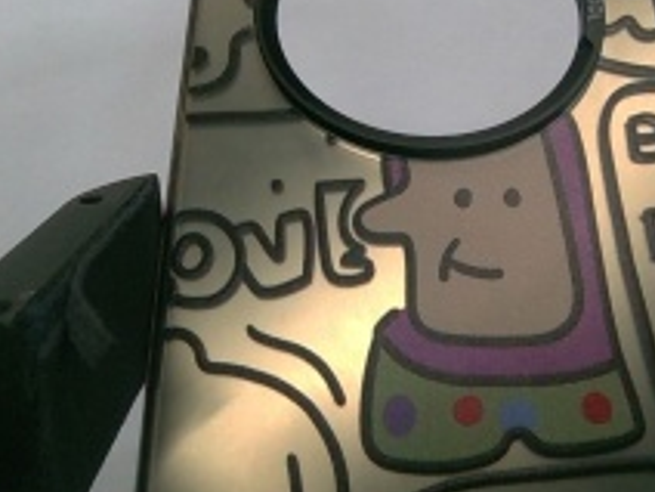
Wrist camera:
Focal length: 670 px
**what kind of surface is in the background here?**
it's a plain, pale whitish-grey surface.

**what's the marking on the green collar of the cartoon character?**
purple, red and blue dots

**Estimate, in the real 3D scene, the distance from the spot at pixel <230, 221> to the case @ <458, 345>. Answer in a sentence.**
Going straight from the spot at pixel <230, 221> to the case @ <458, 345> covers 3.4 cm.

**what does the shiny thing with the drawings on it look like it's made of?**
shiny metal or glossy plastic

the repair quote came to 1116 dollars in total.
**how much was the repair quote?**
the repair quote was 1116 dollars.

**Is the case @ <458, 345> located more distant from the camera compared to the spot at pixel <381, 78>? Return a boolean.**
False

